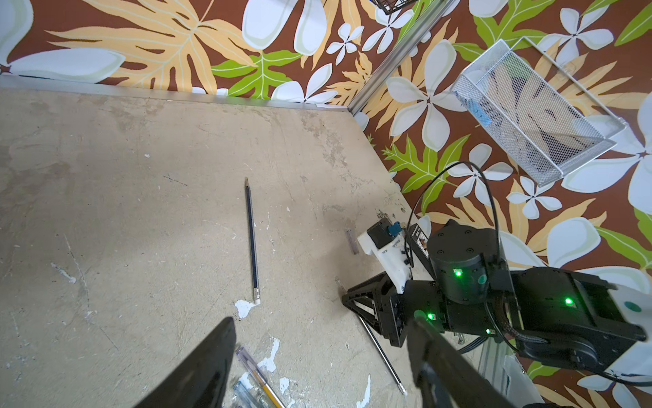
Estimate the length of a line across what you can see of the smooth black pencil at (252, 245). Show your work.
Physical span: about 18.6 cm
Edges: (247, 177), (257, 304)
Apparent span = sqrt((257 - 247)^2 + (304 - 177)^2) = 127 px
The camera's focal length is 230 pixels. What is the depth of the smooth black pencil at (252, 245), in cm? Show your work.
Depth = focal length * physical span / apparent span = 230 * 18.6 / 127 = 33.7 cm
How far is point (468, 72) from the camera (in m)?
0.475
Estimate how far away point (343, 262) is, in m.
0.424
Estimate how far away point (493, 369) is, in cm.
55.0
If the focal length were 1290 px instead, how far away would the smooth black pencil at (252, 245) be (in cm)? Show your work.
Depth = focal length * physical span / apparent span = 1290 * 18.6 / 127 = 188.9 cm
